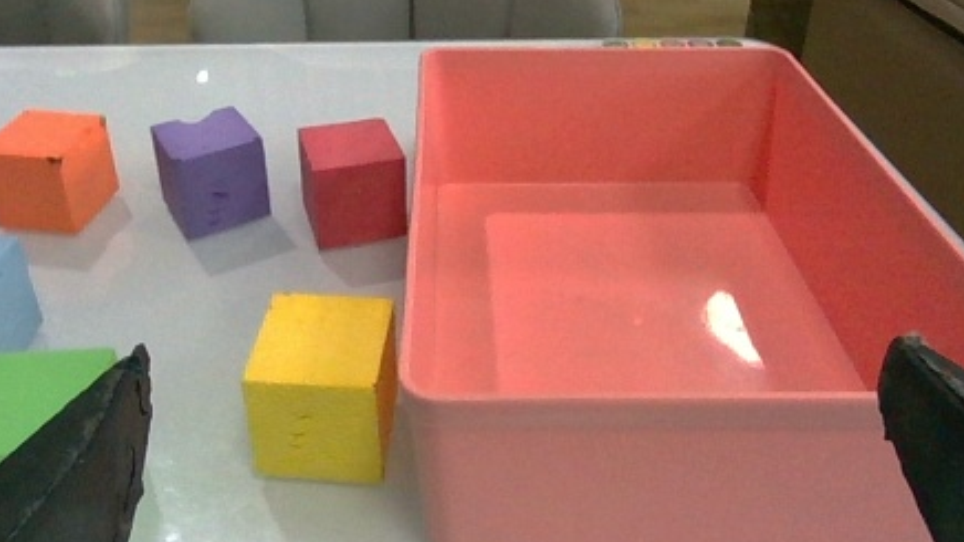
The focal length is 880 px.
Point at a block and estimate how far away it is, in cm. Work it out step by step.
Pixel: (321, 370)
Opposite edges: (320, 295), (320, 478)
Size in pixels = 478 − 295 = 183 px
Physical size ≈ 8.5 cm
Depth = focal length × physical size ÷ size in pixels = 880 × 8.5 ÷ 183 = 40.9 cm
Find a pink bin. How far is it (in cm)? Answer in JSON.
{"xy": [668, 264], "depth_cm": 55.2}
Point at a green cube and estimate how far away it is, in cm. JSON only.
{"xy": [12, 392], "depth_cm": 37.9}
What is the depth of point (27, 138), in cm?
58.6
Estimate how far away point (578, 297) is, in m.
0.53
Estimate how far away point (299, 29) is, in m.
1.06
